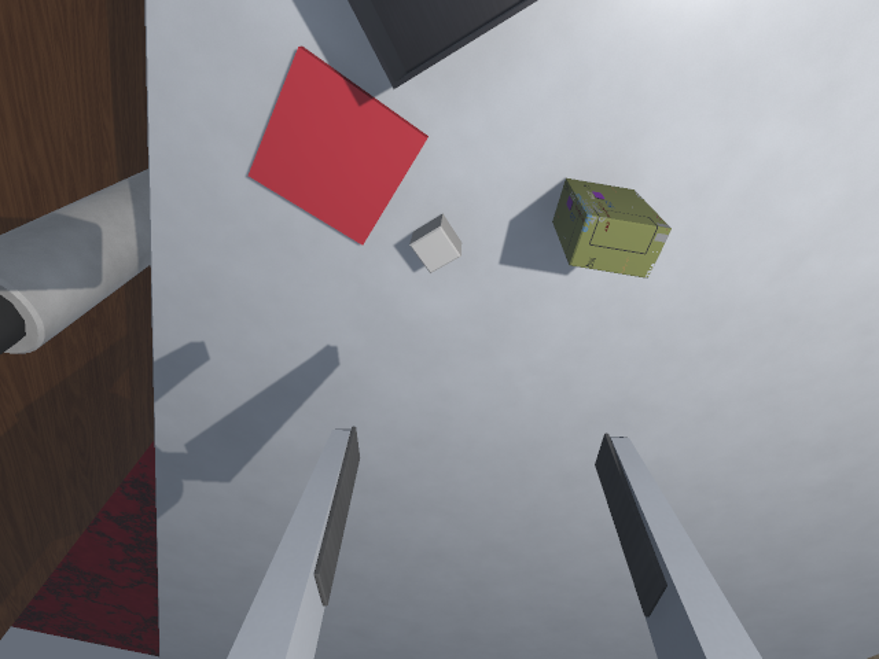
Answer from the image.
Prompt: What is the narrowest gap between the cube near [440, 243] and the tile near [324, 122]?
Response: 25 millimetres

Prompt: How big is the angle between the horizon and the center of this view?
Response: 55 deg

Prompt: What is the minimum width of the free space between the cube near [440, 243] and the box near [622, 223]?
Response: 65 millimetres

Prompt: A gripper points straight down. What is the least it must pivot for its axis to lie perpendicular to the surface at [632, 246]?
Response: 0 deg

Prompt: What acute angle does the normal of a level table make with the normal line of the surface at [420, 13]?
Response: 0 deg

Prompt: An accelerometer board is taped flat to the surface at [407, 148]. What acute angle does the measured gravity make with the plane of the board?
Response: 90 deg

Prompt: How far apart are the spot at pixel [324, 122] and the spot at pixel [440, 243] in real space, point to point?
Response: 103 millimetres

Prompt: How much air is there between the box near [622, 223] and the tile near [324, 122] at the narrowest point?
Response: 93 millimetres

